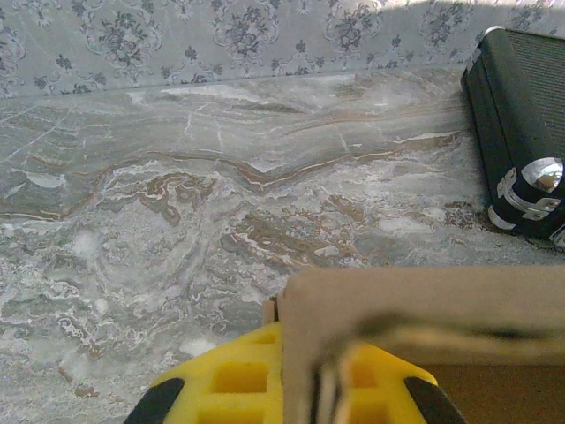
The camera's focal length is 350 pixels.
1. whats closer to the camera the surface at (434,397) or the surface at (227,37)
the surface at (434,397)
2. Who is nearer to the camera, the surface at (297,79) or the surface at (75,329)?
the surface at (75,329)
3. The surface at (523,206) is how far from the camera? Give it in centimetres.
23cm
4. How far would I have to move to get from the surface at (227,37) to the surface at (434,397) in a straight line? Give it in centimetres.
36cm
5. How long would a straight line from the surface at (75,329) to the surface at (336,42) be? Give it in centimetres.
36cm
